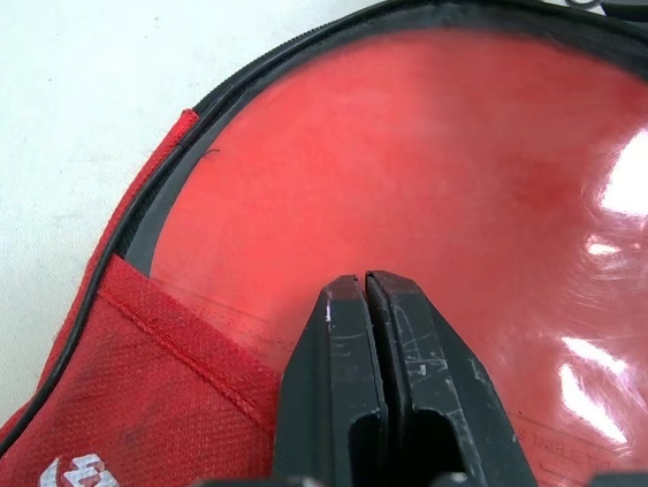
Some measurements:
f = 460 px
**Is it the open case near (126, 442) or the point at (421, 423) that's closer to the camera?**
point at (421, 423)

